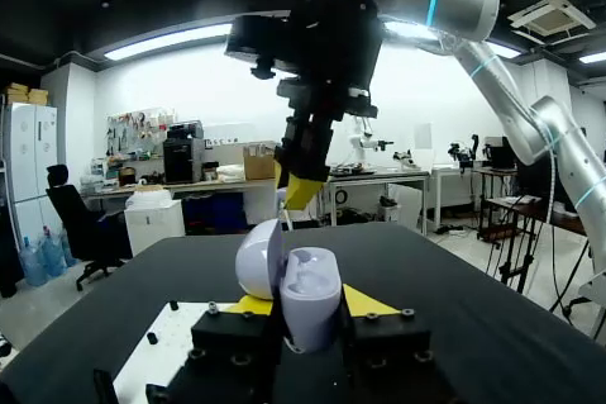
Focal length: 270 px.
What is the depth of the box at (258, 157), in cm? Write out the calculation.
Real span ≈ 33.0 cm
Opposite edges: (258, 143), (258, 179)
Span in pixels = 179 - 143 = 36 px
Distance from the camera = focal length * real span / span in pixels = 270 * 33.0 / 36 = 247.5 cm
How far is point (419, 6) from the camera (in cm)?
22.1
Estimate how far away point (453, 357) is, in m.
0.207
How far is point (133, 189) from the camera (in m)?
2.411
